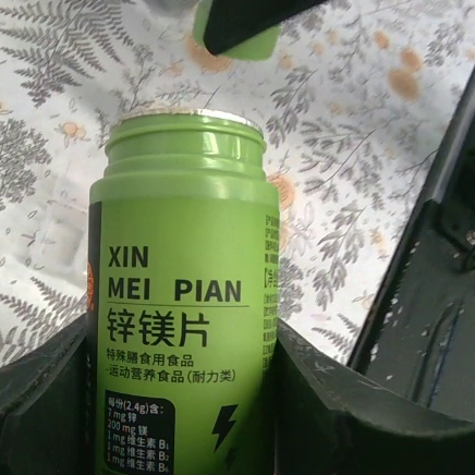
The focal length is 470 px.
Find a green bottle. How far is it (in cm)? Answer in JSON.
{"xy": [183, 198], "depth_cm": 9.9}
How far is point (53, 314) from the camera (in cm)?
29.6
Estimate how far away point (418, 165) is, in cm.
45.5
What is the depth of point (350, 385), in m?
0.09
